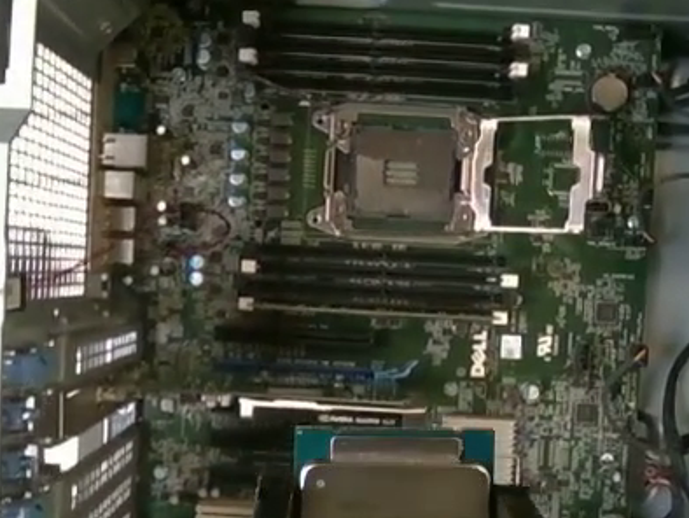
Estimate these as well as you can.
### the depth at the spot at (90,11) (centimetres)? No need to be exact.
About 31cm

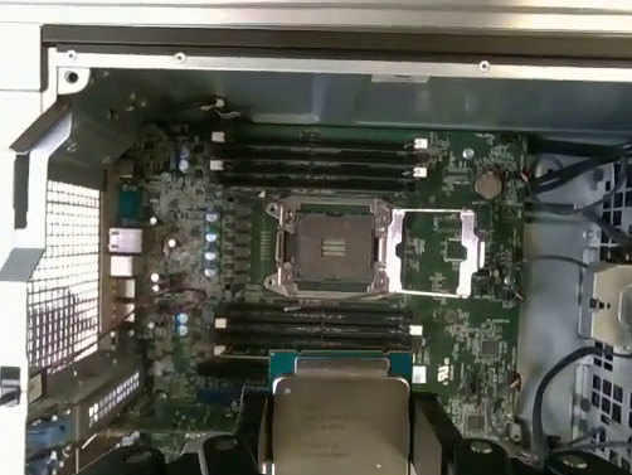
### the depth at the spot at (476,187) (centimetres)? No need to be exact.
About 38cm

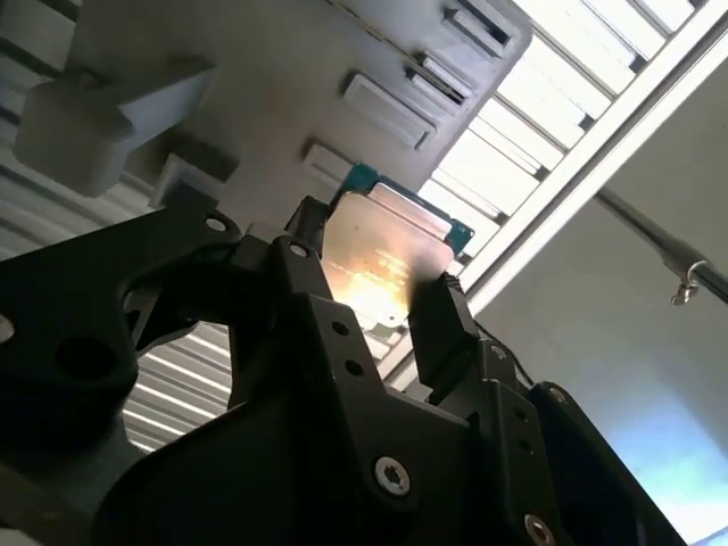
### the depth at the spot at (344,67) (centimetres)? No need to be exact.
About 26cm

